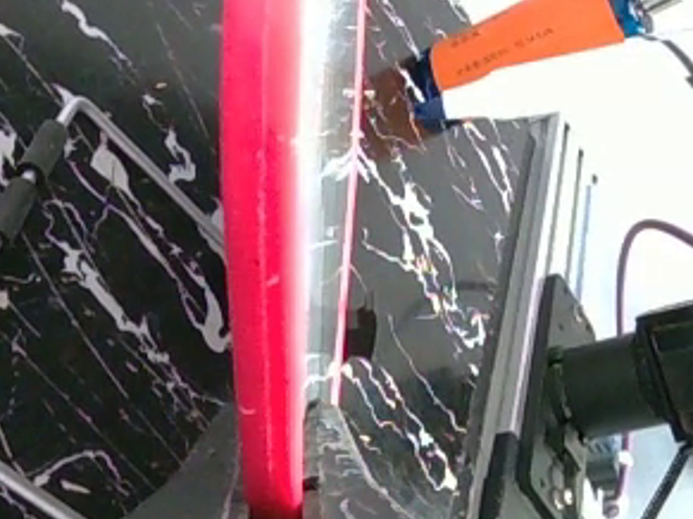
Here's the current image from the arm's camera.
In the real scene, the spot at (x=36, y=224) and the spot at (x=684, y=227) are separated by 751 mm, point to point.
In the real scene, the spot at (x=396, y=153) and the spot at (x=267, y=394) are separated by 477 mm, point to point.
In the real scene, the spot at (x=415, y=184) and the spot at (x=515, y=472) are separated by 180 mm, point to point.
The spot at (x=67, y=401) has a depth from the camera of 299 mm.
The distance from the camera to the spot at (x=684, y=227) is 925 mm.
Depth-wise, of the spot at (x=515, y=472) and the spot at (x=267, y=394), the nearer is the spot at (x=267, y=394).
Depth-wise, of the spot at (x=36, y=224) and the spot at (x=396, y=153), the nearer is the spot at (x=36, y=224).
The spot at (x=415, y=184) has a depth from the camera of 566 mm.
